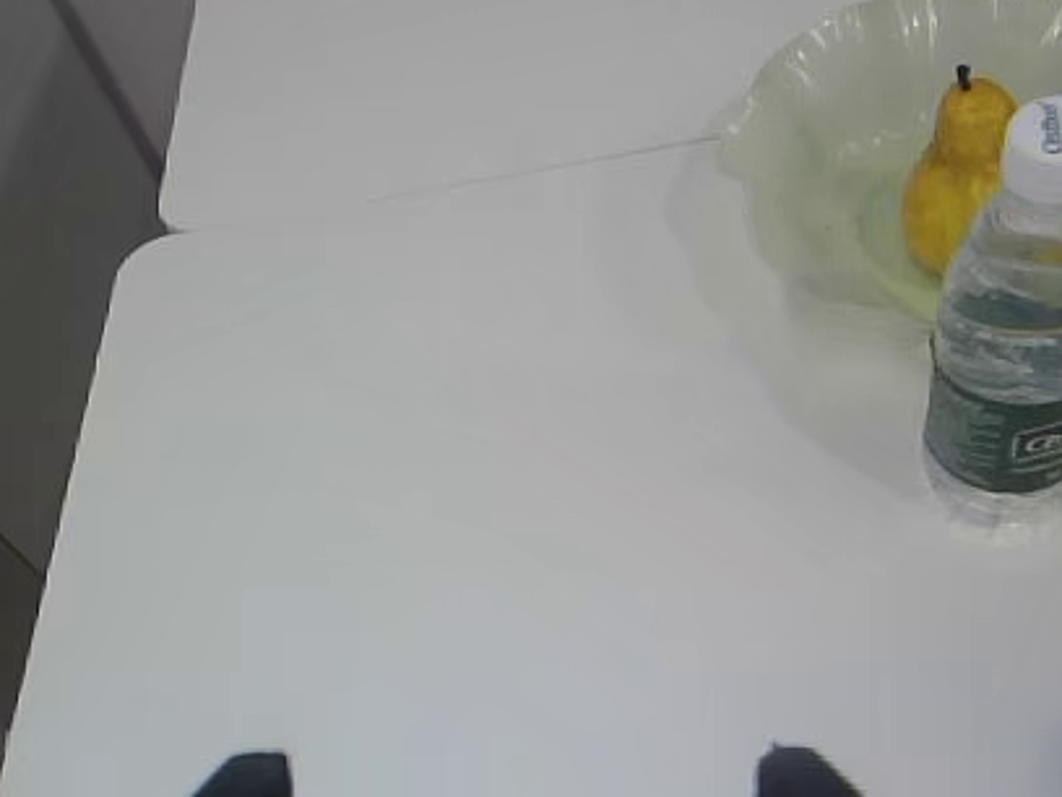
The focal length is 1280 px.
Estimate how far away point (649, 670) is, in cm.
50.8
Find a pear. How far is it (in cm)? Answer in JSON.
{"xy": [956, 175], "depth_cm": 54.6}
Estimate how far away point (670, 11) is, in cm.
75.6
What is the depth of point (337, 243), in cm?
70.0
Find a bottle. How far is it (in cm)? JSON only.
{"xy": [1039, 274], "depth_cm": 41.3}
